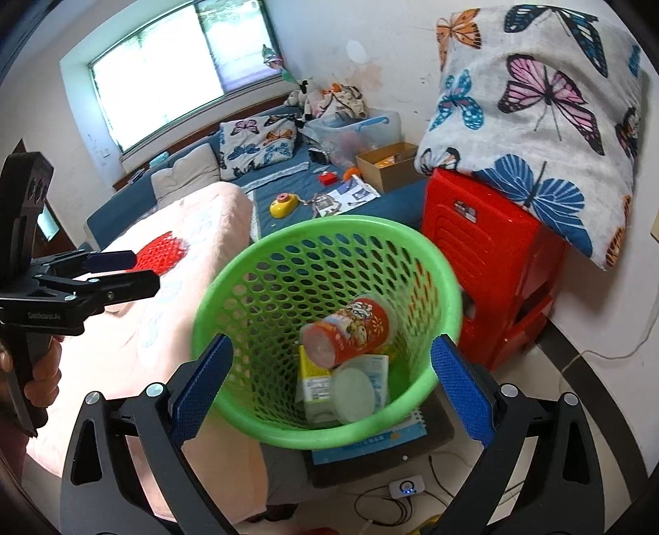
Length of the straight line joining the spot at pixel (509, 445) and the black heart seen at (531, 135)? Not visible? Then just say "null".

null

